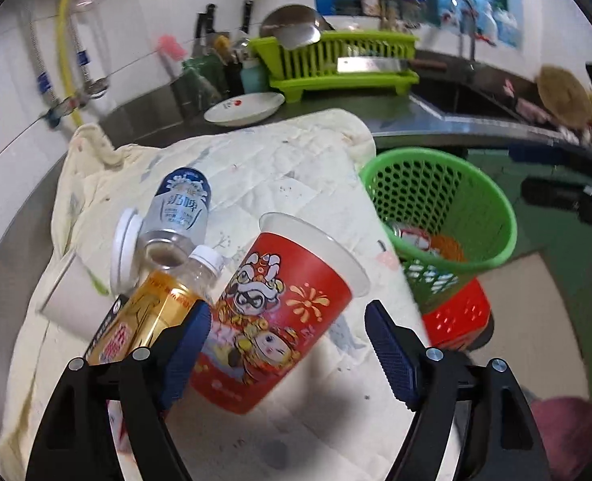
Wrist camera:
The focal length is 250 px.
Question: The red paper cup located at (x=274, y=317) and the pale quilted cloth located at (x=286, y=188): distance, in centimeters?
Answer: Just about 20 cm.

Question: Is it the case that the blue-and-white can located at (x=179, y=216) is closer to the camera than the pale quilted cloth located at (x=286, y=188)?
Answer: yes

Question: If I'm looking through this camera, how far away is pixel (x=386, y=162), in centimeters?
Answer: It's about 40 cm away.

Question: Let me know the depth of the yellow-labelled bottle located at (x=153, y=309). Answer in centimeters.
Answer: Somewhere near 14 cm.

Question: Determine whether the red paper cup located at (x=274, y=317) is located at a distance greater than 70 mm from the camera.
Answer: yes

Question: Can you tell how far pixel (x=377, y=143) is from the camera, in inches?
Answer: Depth: 16 in.

